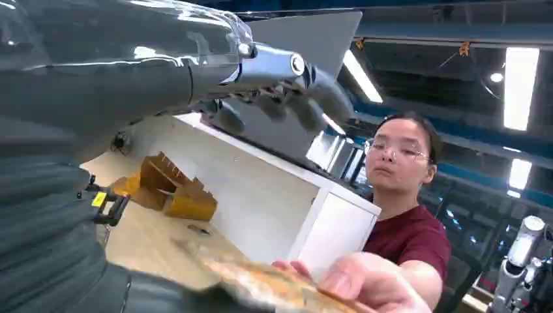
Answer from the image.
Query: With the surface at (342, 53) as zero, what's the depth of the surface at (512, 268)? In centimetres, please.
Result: 95 centimeters
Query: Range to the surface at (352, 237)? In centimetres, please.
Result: 51 centimeters
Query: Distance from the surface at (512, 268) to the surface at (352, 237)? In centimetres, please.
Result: 146 centimeters
